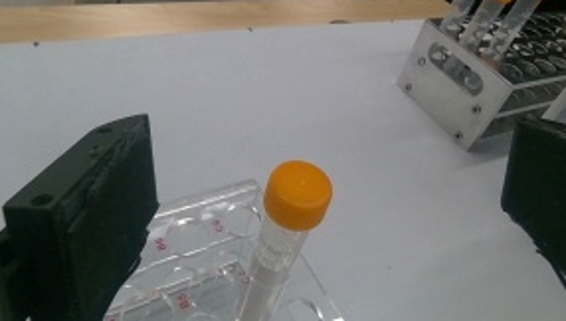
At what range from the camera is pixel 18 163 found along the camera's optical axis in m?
0.266

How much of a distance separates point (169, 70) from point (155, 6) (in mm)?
154

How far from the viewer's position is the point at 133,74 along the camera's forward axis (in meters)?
0.352

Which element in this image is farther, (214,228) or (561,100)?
(561,100)

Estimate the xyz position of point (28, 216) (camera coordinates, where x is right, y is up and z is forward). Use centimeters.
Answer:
(-3.7, -0.8, 6.3)

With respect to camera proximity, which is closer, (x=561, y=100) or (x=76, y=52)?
(x=561, y=100)

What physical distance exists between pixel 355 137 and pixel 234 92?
0.108 meters

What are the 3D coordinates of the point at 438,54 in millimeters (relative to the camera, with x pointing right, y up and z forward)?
(141, 96, 384)

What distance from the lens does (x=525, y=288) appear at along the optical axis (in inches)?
11.09

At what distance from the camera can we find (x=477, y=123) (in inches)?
14.07

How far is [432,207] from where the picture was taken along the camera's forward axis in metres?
0.317

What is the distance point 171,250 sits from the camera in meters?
0.169

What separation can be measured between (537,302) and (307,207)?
22.4cm

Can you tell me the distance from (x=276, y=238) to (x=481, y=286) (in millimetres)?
191

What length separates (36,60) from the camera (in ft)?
1.106

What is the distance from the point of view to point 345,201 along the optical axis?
0.993ft

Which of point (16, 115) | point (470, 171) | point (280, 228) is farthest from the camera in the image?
point (470, 171)

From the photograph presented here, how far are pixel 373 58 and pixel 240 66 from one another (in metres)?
0.151

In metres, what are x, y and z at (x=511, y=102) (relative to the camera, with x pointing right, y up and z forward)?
(0.186, 0.048, 0.345)

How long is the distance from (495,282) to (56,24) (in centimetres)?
43.7

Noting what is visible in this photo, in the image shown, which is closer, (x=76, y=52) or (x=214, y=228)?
(x=214, y=228)

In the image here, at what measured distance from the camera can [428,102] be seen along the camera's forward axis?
1.303 feet

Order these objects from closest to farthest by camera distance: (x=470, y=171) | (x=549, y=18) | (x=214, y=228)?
(x=214, y=228) < (x=470, y=171) < (x=549, y=18)
